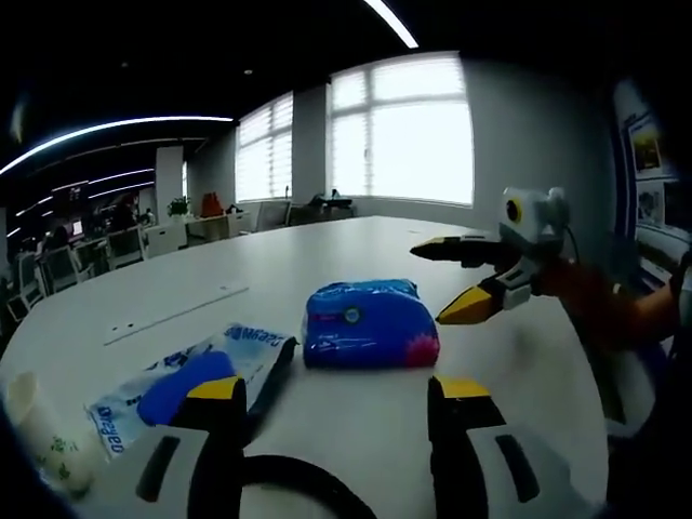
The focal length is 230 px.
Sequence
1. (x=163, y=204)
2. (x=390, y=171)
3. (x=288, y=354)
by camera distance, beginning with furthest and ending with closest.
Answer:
(x=163, y=204)
(x=390, y=171)
(x=288, y=354)

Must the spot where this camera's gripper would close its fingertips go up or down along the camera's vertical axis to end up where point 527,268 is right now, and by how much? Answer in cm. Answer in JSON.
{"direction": "up", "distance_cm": 5.4}

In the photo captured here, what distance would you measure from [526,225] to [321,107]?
3175mm

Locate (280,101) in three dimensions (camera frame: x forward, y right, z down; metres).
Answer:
(2.888, -1.073, -2.843)

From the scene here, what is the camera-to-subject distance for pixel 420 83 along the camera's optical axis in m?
1.670

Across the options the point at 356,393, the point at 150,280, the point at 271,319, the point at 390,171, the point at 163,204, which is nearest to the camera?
the point at 356,393

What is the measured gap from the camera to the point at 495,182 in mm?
1536

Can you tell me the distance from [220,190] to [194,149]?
1.801 meters

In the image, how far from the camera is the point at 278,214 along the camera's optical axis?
2.582 meters

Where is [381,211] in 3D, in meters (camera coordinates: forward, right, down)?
(2.353, 0.378, -0.653)

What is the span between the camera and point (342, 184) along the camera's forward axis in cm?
267.0

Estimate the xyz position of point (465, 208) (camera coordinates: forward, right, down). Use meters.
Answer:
(1.785, 1.071, -0.578)

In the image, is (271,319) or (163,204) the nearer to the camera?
(271,319)

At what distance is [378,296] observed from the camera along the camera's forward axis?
0.742ft

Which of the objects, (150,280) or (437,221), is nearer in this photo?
(150,280)

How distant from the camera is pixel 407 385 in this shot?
0.188 m

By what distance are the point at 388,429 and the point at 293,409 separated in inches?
3.11

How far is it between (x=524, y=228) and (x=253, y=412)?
11.59 inches

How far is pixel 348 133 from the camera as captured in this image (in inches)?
94.73

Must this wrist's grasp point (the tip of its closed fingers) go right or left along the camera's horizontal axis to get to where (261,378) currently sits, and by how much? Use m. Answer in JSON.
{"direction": "left", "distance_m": 0.066}

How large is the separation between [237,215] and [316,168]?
1.280m

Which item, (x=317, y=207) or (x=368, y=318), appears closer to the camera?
(x=368, y=318)

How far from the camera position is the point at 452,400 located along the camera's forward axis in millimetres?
78

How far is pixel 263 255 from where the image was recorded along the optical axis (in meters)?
0.646

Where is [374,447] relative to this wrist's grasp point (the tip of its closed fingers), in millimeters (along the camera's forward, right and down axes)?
(4, 23, 74)

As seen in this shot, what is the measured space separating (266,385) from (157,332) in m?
0.228

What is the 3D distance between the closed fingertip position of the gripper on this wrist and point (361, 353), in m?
0.090
